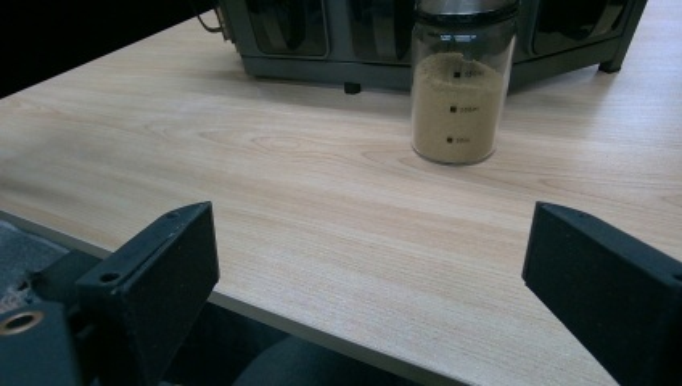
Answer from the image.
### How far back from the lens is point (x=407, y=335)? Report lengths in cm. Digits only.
14.2

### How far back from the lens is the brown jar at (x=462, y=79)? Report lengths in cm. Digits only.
19.2

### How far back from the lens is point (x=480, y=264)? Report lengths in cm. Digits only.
16.5

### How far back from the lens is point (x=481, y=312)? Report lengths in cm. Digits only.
14.6

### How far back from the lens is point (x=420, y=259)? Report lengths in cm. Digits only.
17.1

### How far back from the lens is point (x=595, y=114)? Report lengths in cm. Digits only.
25.2

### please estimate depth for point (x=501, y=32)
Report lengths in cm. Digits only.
18.0

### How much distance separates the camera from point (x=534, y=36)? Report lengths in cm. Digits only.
24.8

